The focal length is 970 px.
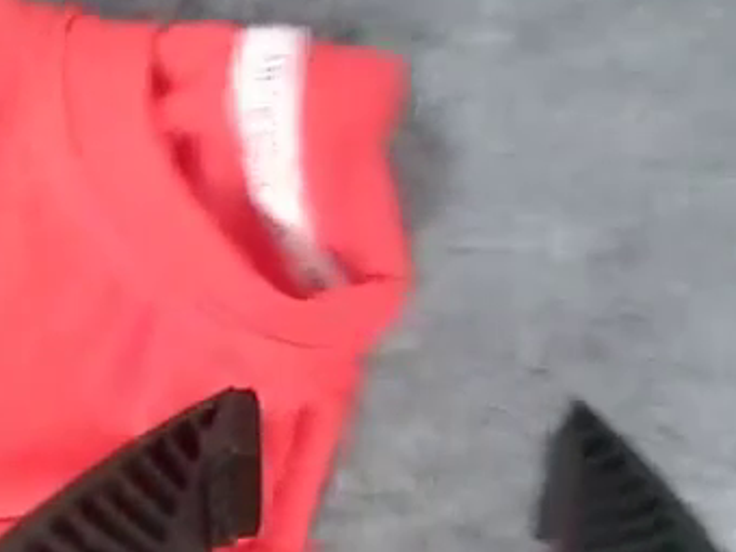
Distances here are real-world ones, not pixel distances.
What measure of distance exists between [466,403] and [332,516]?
0.04m

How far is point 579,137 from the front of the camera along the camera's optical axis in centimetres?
20.2

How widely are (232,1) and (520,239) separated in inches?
3.05

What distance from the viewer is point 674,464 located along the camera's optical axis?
0.758ft

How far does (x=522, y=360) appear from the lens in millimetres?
220

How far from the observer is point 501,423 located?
0.23 meters

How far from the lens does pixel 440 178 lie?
8.02 inches

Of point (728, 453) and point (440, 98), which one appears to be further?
point (728, 453)

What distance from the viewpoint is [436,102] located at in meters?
0.20

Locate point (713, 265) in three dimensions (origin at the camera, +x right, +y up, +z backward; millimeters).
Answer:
(74, 2, -213)

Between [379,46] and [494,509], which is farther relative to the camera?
[494,509]

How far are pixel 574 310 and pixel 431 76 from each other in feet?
0.20

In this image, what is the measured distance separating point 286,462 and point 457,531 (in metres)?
0.05

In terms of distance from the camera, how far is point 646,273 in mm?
214

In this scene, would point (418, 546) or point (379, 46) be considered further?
point (418, 546)

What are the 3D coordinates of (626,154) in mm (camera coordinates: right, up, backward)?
(53, 25, -204)

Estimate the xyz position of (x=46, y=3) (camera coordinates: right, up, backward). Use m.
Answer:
(-0.063, 0.053, -0.187)

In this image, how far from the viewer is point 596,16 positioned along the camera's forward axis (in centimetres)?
19.4

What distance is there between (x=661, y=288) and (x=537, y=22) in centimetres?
6.4

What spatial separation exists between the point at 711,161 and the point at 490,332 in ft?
0.19

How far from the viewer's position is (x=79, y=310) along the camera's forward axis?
19.2 cm
